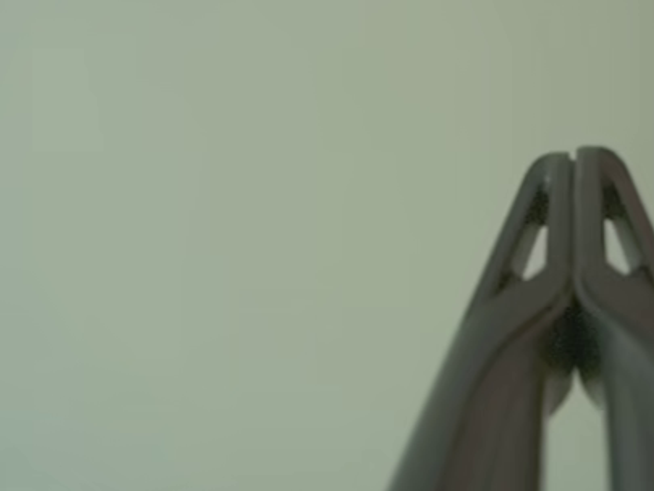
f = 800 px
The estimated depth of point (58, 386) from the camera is 107.3 cm.
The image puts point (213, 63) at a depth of 75.1 cm.
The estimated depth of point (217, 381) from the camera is 102.9 cm.
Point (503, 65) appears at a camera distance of 69.9 cm.
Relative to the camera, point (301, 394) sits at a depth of 102.4 cm.
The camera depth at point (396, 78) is 72.7 cm.
